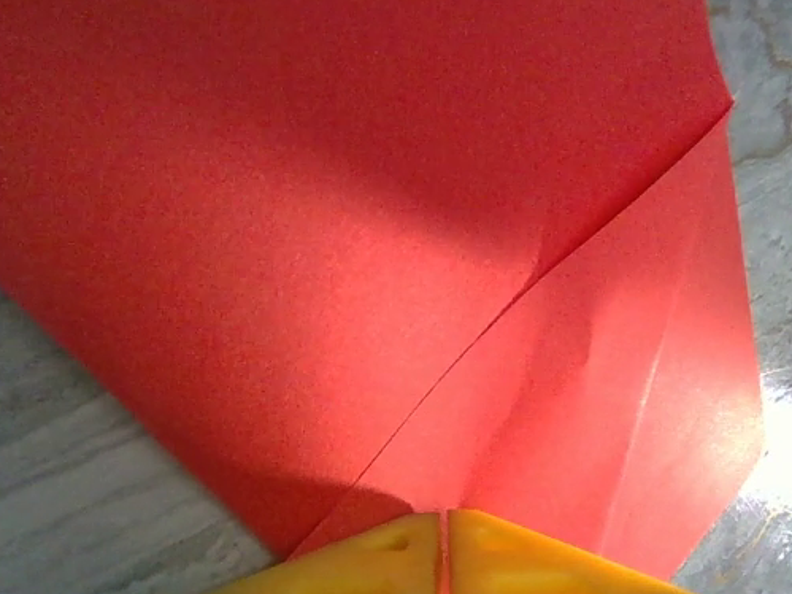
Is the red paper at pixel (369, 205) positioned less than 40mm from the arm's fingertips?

no

